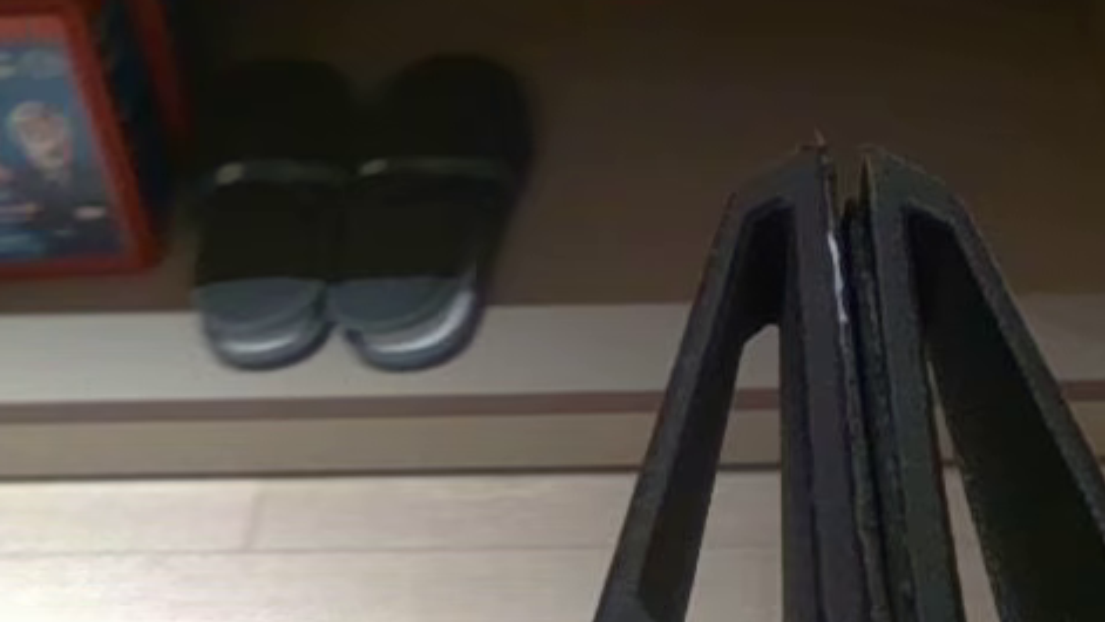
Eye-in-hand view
how far away is the slipper at x=446, y=163 from the camera in this shot
Answer in a sentence. Along the camera's viewing axis, the slipper at x=446, y=163 is 0.998 metres out.
will need to grip the slipper at x=446, y=163, how wide is it
Answer in a sentence. Width-wise, the slipper at x=446, y=163 comes in at 0.101 metres.
